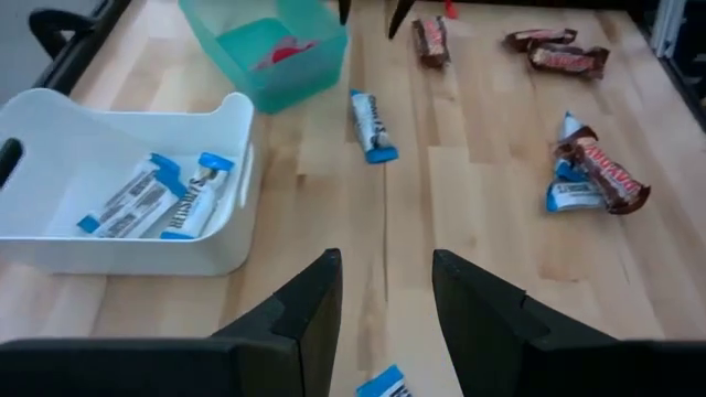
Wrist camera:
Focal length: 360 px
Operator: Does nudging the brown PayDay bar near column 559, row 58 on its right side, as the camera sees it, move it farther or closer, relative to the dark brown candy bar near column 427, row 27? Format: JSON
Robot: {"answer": "closer"}
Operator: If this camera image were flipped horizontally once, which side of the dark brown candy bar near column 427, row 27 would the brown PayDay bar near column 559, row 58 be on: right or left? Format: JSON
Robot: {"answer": "left"}
